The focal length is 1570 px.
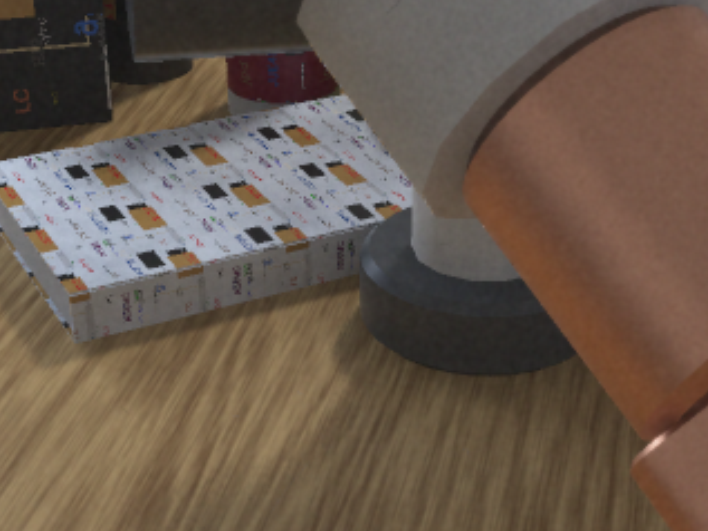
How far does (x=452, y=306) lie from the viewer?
0.637 m

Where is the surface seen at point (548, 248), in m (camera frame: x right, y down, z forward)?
(0.031, -0.003, 0.248)

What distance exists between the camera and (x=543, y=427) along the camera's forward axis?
619mm

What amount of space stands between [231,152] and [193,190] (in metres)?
0.047

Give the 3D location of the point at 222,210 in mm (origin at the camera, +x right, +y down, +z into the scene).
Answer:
(-62, -26, 735)

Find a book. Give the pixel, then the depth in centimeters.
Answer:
(195, 213), 73.4 centimeters

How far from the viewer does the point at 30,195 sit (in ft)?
2.465

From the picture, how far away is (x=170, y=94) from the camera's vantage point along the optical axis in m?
0.927

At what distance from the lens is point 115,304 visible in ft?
2.224

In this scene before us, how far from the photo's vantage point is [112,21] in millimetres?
925

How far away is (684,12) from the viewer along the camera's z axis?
25.2cm

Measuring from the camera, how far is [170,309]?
2.271 feet

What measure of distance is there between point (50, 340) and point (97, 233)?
0.200 feet
